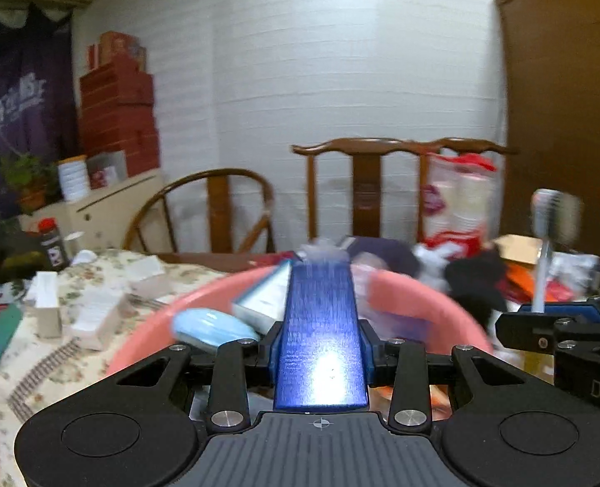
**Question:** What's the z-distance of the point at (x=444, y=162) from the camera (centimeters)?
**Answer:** 51.8

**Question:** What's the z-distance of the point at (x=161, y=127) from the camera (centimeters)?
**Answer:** 144.0

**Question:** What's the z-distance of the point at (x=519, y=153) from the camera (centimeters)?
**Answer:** 116.3

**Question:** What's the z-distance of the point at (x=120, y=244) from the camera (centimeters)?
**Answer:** 112.8

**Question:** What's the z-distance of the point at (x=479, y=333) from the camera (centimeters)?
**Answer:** 24.7

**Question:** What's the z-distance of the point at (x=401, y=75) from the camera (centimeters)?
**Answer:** 118.0

